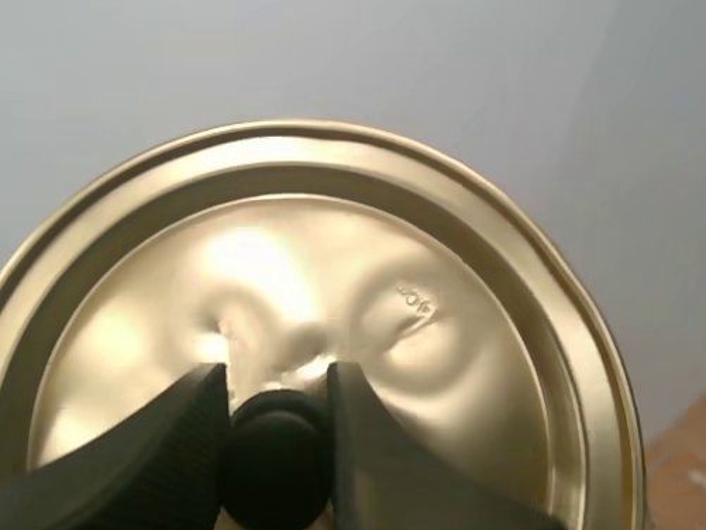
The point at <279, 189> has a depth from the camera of 0.151 meters.
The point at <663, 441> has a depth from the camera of 0.603 meters.
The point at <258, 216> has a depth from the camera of 0.150 meters.
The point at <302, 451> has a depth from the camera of 0.112 meters.
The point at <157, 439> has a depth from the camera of 0.085 meters.
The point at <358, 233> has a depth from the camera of 0.149 meters.
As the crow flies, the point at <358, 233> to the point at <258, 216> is 0.028 meters.
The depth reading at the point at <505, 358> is 0.145 meters.
